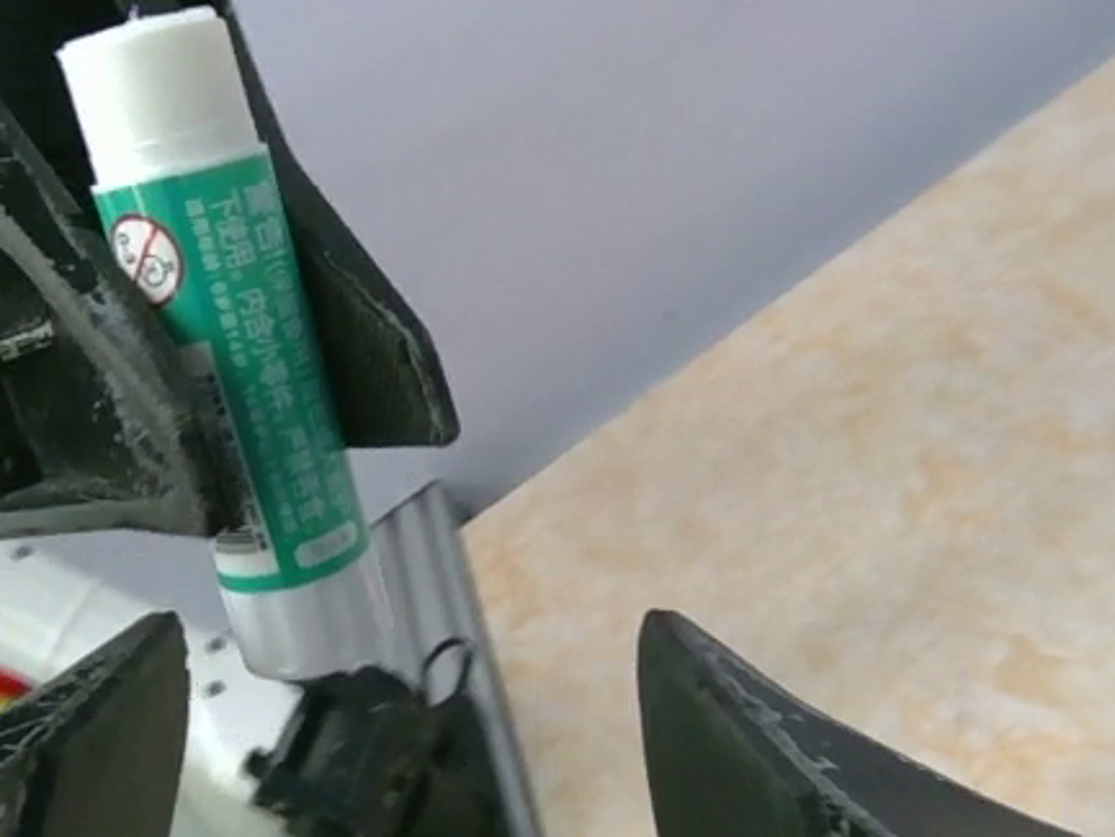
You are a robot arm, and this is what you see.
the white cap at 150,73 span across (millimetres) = 17
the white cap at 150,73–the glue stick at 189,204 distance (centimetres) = 1.3
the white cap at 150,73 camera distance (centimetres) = 11.2
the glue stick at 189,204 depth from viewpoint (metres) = 0.114
